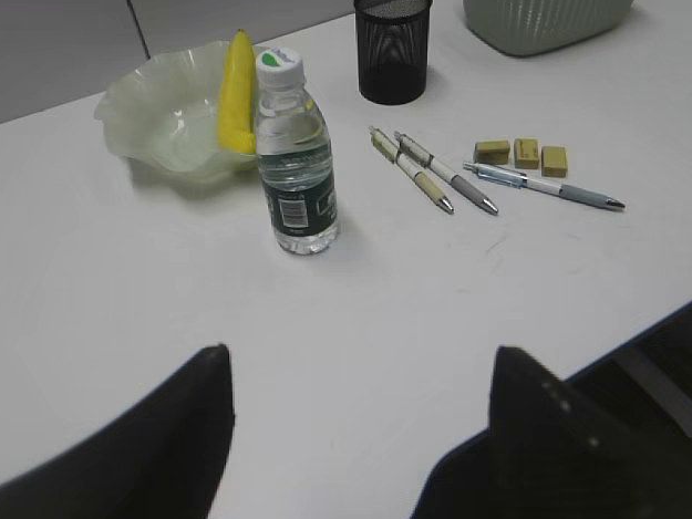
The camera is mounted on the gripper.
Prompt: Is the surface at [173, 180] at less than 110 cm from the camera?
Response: Yep.

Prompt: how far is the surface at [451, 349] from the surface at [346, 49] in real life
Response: Approximately 45.4 cm.

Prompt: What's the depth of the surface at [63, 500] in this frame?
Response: Close to 6.6 cm.

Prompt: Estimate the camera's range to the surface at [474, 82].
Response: 62.9 cm or so.

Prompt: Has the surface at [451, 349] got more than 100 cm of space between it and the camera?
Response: Nope.

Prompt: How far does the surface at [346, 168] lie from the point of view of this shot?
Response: 54.4 cm from the camera.

